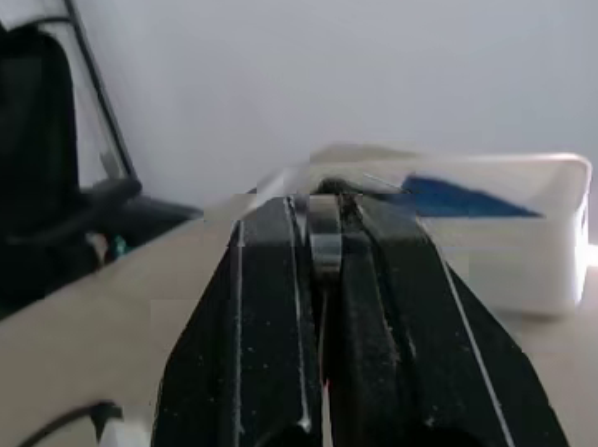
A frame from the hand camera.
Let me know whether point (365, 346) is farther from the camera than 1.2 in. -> yep
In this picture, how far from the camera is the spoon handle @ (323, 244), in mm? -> It's 78 mm away.
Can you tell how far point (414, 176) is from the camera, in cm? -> 55.4 cm from the camera.
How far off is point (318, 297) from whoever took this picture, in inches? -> Roughly 3.1 in from the viewpoint.
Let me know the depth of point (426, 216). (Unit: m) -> Depth: 0.492 m.
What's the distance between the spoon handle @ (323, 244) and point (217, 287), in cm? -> Best guess: 1.4 cm.
